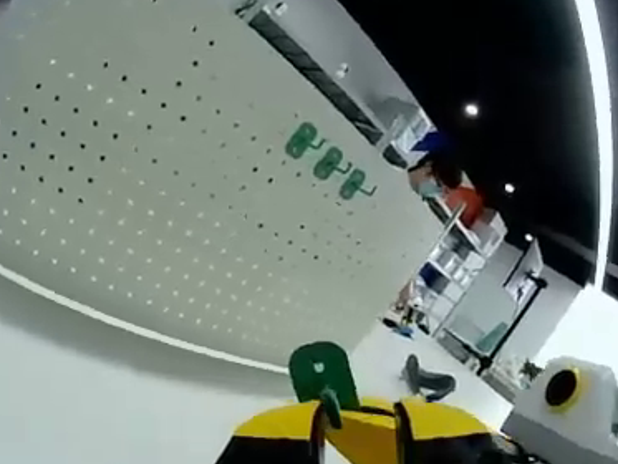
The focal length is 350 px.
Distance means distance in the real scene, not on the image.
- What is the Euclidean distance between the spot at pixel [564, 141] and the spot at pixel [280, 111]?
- 358.3cm
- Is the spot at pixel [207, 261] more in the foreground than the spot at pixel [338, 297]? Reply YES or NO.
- YES
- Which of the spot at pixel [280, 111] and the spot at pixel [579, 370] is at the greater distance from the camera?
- the spot at pixel [280, 111]
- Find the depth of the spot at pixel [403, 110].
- 301.0cm
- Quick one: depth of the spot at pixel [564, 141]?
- 275.1cm
